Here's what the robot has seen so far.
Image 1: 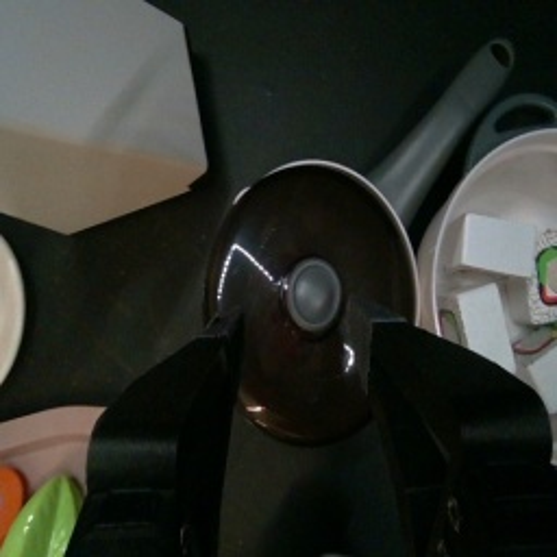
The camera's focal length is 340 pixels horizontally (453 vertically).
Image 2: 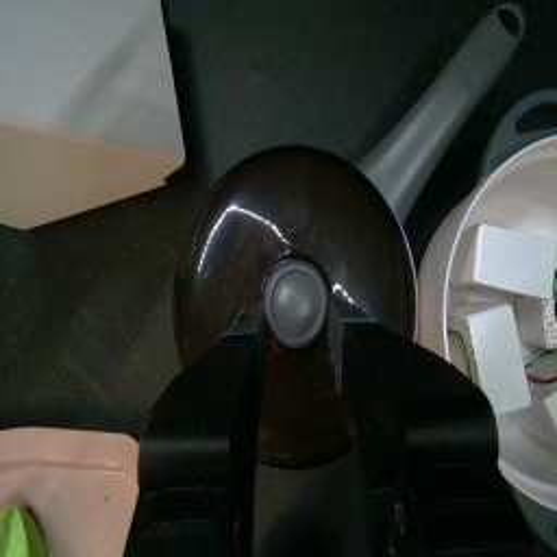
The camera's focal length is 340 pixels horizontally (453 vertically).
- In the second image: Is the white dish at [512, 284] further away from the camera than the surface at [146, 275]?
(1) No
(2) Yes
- 1
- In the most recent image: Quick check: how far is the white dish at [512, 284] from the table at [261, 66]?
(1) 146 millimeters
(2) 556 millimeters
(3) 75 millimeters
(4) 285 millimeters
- 1
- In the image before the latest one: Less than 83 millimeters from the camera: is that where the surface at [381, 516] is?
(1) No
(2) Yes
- 1
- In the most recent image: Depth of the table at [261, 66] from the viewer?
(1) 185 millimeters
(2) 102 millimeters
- 1
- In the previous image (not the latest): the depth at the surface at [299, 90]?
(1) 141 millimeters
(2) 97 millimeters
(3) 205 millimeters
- 3
